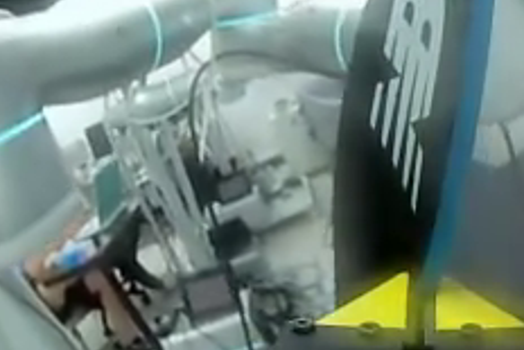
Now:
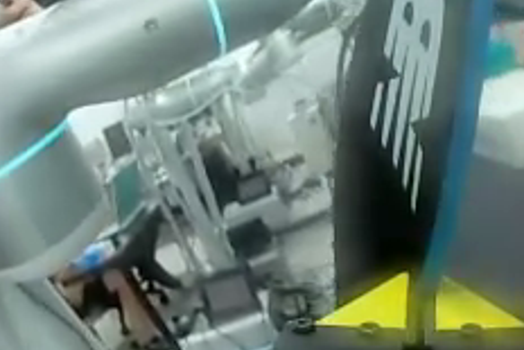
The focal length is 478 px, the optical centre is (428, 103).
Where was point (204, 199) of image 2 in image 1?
[184, 199]
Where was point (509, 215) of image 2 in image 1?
[485, 213]
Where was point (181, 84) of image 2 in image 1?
[161, 82]
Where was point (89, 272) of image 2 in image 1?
[70, 272]
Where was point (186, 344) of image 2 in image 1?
[167, 344]
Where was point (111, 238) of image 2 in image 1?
[92, 237]
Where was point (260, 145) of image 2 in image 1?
[241, 145]
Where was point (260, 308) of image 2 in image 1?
[241, 307]
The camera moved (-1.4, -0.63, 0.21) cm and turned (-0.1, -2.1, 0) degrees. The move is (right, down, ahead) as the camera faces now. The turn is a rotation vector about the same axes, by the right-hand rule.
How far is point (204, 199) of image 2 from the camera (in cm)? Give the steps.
Same point in image 1: (184, 199)
Lens distortion: too large to triangulate
Estimated depth ≈ 196.9 cm
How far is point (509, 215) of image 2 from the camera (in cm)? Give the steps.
Same point in image 1: (485, 213)
Lens distortion: small
With the camera's turn undone = (485, 213) rotated by (0.1, 2.1, 0) degrees = (503, 213)
Disparity in x = 503 - 509 = -6 px, too small to triangulate
Estimated depth ≈ 93.4 cm
